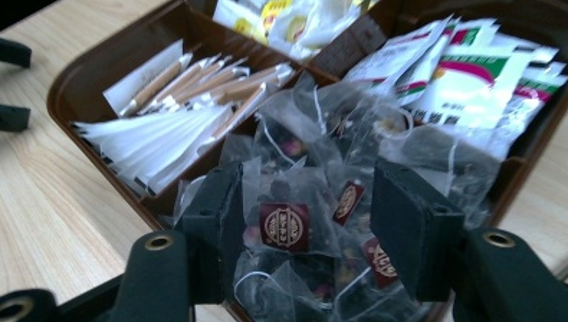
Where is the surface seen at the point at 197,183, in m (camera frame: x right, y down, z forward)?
(-0.039, 0.010, 0.141)

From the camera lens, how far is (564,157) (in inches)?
7.85

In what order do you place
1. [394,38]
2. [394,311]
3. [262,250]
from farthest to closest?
[394,38], [262,250], [394,311]

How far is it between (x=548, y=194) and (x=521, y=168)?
0.08 meters

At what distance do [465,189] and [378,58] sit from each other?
4.65 inches

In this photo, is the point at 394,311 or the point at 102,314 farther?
the point at 394,311

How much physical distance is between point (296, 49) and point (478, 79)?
0.368 feet

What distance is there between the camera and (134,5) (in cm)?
36.4

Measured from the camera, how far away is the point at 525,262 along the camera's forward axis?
5.8cm

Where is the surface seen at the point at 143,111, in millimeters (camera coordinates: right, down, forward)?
(-99, -35, 218)

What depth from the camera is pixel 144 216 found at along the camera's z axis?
0.14 metres

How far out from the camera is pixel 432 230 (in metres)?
0.07

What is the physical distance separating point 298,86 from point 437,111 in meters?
0.08

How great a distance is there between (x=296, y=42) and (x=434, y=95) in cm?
9.8

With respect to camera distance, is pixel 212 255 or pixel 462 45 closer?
pixel 212 255

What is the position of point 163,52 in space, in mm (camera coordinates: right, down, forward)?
(-88, -79, 226)

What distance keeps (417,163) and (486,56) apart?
93 mm

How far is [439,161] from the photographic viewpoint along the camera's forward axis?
0.470 ft

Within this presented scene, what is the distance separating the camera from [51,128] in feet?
0.87

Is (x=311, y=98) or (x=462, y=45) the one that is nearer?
(x=311, y=98)

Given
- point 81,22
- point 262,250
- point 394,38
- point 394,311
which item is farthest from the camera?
point 81,22

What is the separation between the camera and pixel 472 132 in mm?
164

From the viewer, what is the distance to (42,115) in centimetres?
27.7
